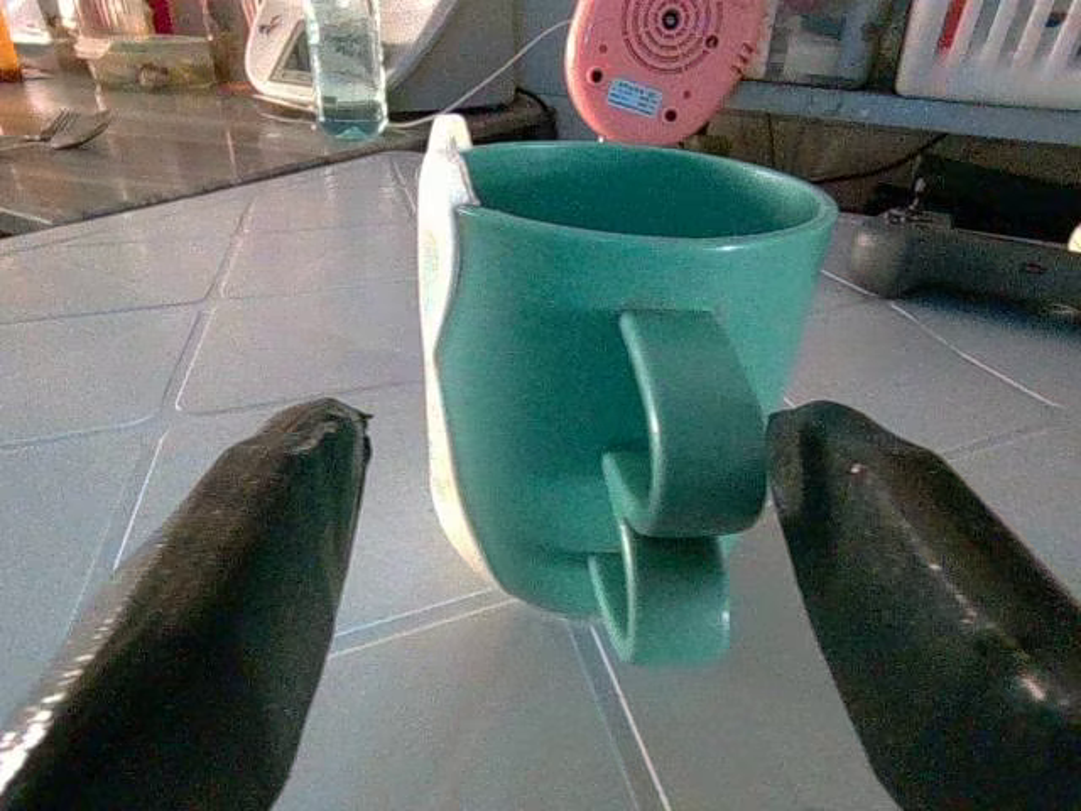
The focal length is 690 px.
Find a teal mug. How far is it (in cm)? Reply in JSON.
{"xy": [617, 291], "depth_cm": 9.9}
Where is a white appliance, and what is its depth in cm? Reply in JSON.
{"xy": [445, 46], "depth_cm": 69.1}
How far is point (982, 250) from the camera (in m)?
0.31
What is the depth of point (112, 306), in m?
0.30
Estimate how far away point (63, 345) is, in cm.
26.3
